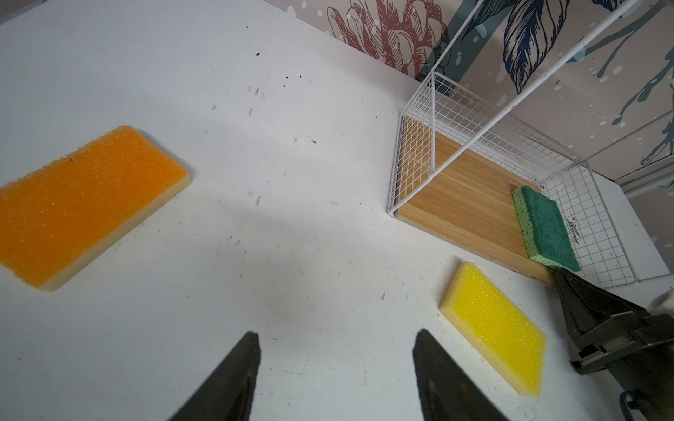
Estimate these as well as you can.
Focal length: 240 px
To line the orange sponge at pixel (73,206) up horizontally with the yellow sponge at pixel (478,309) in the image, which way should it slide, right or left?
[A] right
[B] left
[A] right
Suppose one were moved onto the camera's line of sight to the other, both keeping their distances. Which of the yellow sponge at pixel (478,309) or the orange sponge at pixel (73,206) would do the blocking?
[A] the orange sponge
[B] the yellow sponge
[A] the orange sponge
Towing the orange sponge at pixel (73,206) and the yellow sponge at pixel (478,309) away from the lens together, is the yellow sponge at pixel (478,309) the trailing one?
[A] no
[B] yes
[A] no
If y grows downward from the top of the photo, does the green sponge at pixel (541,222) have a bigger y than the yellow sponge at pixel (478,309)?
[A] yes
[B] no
[B] no
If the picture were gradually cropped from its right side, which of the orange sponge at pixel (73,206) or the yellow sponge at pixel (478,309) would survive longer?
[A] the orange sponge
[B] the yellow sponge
[A] the orange sponge
